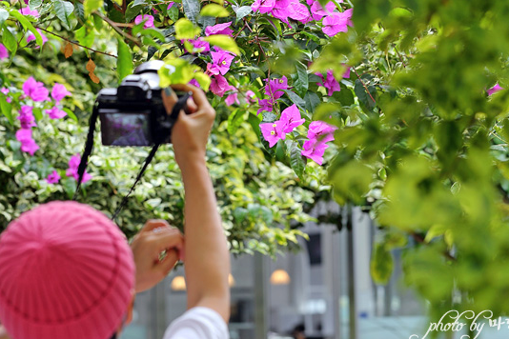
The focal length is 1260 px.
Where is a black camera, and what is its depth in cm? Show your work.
Position in the image: (135, 109)
Edge pixels: (124, 145), (152, 60)
Size in the image = √((152 − 124)² + (145 − 60)²) = 89 px
Real size ≈ 9.5 cm
Depth = focal length × real size / size in the image = 1260 × 9.5 / 89 = 134.5 cm
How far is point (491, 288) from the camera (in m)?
0.992
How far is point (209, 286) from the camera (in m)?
1.232
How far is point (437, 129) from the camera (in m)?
1.173
